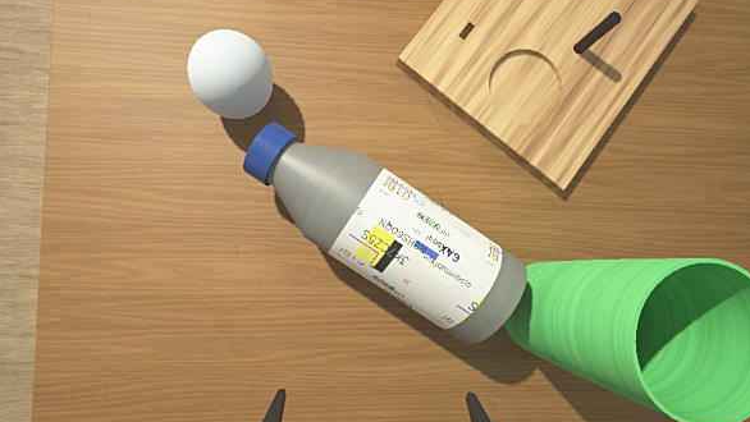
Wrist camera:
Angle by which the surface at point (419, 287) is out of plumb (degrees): 50°
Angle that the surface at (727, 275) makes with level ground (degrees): 90°
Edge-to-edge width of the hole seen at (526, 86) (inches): 1.9 inches
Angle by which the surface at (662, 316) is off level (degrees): 89°
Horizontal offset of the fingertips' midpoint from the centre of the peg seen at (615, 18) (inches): 9.0 inches
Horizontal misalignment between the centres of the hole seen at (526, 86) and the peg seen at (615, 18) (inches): 1.7 inches
